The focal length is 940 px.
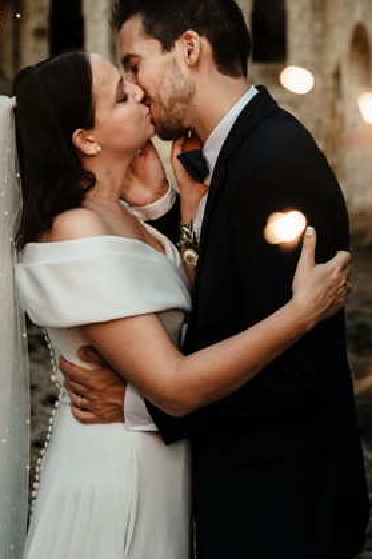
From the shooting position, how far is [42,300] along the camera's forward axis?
6.76 feet

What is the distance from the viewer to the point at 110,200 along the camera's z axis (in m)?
2.24

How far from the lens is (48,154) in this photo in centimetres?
209

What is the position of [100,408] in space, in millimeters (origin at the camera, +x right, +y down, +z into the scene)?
(-191, 285, 2113)

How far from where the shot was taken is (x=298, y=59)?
18680 millimetres

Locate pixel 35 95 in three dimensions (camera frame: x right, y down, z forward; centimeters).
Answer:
(-34, -42, 209)

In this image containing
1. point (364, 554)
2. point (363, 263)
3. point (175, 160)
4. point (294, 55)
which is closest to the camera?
point (175, 160)

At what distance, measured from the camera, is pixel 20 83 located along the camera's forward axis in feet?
7.03

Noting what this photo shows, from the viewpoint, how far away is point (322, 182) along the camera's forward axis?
6.17 feet

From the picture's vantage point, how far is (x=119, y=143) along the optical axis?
216cm

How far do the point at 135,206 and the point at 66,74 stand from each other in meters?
0.53

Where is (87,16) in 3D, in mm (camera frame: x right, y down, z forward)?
(-2061, -5496, 19118)

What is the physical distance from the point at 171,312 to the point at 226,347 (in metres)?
0.29

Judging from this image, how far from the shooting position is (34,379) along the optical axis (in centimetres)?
752

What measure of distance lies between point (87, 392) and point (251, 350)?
486mm

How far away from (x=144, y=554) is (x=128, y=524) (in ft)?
0.23

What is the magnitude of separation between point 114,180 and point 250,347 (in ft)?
2.10

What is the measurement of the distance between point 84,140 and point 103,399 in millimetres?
587

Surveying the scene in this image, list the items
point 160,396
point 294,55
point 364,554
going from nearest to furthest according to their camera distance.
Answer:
point 160,396, point 364,554, point 294,55

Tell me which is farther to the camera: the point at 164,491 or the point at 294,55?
the point at 294,55

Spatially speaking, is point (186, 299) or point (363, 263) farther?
point (363, 263)

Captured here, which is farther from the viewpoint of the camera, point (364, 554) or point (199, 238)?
point (364, 554)

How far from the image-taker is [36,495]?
7.29 ft
